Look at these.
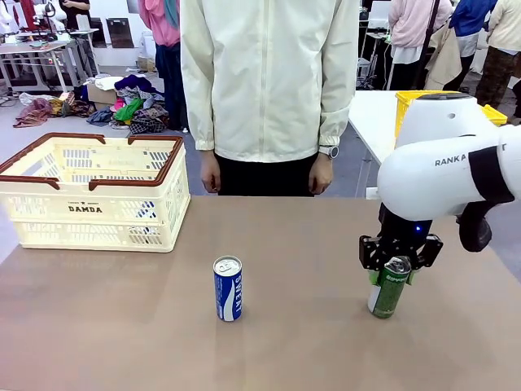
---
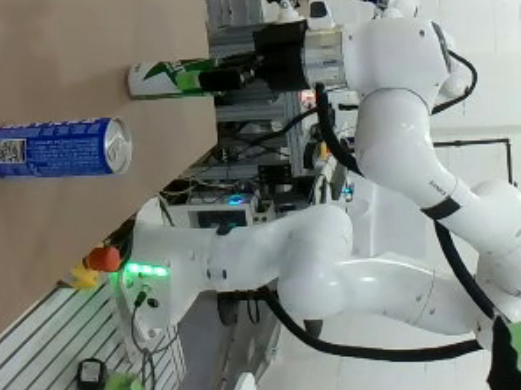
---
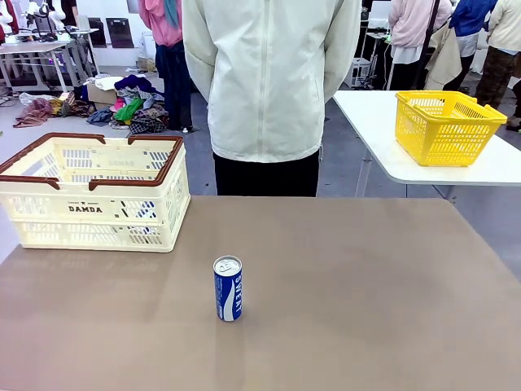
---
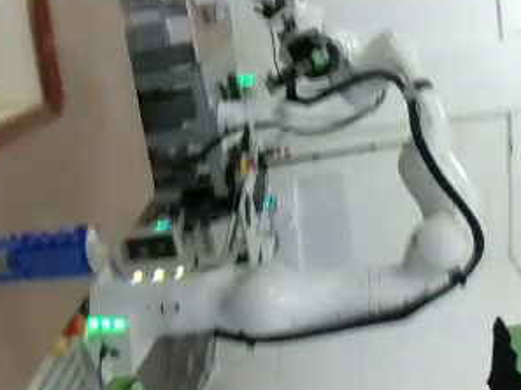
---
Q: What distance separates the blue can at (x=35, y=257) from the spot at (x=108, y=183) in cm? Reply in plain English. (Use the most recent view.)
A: Roughly 42.6 cm.
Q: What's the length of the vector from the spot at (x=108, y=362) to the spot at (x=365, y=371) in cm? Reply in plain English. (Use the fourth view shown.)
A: approx 318.9 cm
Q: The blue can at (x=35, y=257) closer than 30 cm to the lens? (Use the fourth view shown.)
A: No.
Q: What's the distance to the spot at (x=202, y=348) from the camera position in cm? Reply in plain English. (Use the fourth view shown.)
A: Approximately 456.8 cm.
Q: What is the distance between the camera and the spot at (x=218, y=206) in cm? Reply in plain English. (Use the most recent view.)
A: Looks like 318.4 cm.
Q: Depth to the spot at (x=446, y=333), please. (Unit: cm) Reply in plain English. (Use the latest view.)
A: Somewhere near 418.1 cm.
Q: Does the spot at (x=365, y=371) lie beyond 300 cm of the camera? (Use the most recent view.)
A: Yes.
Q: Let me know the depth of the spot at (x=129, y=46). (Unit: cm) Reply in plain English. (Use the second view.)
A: Somewhere near 86.8 cm.
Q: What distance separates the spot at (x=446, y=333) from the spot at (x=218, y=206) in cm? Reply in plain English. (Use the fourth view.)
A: Best guess: 200.0 cm.
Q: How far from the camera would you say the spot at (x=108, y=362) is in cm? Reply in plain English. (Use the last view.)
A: The depth is 115.7 cm.
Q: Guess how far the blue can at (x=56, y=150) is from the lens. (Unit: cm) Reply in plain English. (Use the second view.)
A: The camera is 55.7 cm from the blue can at (x=56, y=150).
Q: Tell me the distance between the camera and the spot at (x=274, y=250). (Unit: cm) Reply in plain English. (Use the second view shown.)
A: It's about 105.8 cm away.
